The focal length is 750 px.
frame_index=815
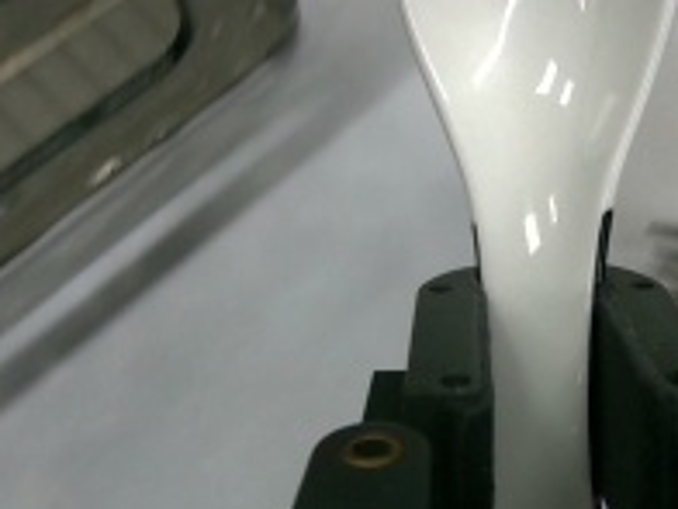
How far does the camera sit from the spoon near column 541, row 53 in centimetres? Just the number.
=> 8.1
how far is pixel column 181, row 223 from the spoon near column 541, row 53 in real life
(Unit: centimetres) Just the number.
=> 12.0
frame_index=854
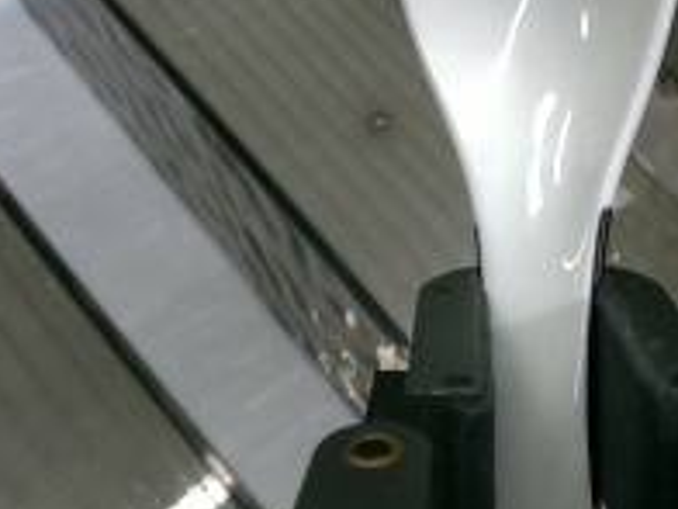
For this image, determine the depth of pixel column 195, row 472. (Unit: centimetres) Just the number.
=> 22.0
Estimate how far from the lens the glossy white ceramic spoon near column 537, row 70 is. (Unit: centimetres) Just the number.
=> 7.9
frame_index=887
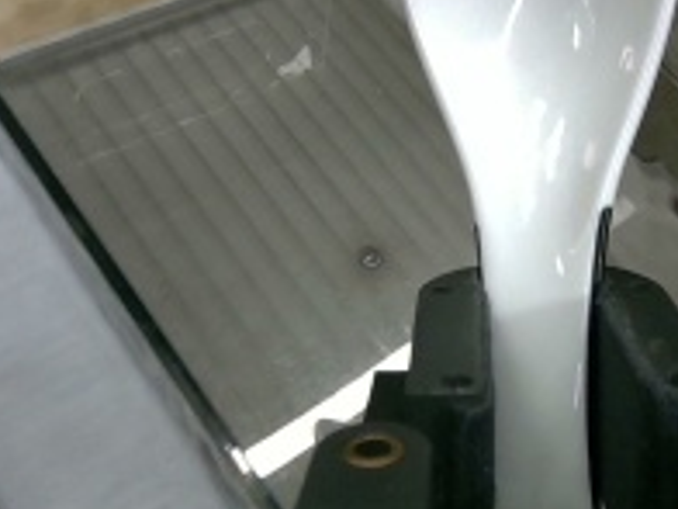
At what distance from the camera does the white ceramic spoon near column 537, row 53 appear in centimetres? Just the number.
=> 7.9
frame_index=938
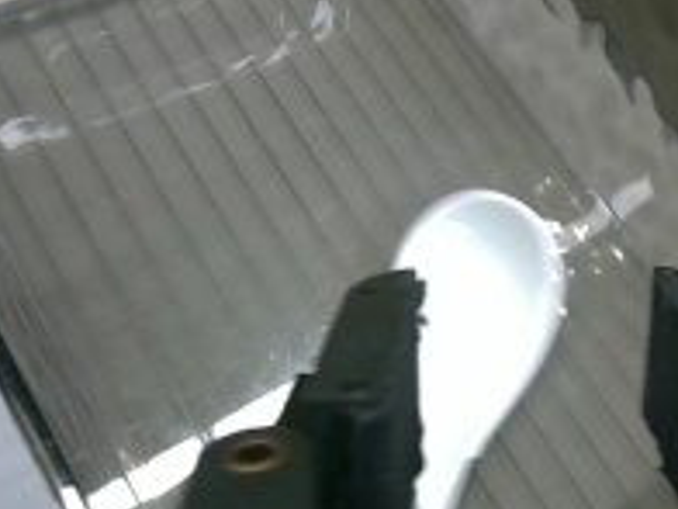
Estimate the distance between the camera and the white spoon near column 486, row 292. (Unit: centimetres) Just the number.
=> 18.3
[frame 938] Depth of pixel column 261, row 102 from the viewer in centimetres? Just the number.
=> 22.5
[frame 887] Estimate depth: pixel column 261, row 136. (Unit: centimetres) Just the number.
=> 26.6
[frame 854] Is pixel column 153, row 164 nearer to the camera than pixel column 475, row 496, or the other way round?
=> pixel column 475, row 496
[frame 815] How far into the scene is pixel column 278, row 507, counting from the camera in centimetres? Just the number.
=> 16.9
